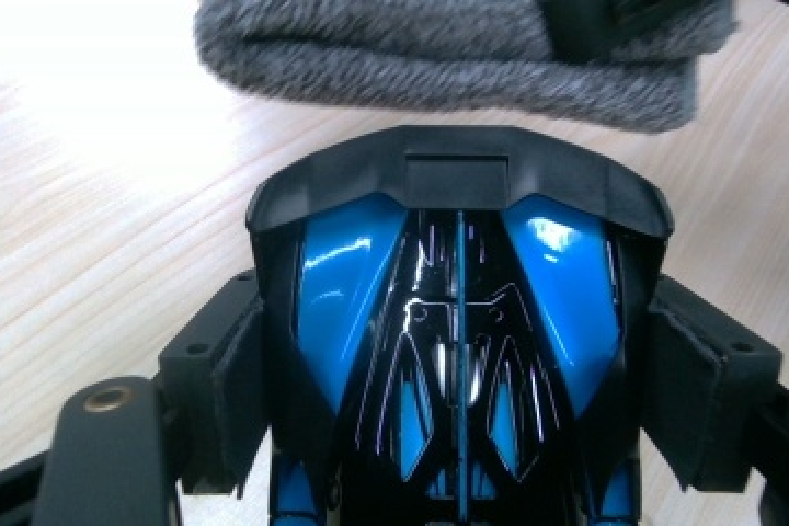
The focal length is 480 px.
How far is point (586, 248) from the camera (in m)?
0.073
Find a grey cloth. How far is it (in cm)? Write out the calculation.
Pixel: (426, 55)
Edges: (209, 65), (693, 65)
Size in pixels = 693 - 209 = 484 px
True size ≈ 13.8 cm
Distance from the camera = focal length · true size / size in pixels = 480 · 13.8 / 484 = 13.7 cm
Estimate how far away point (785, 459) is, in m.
0.054
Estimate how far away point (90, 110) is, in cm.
24.5
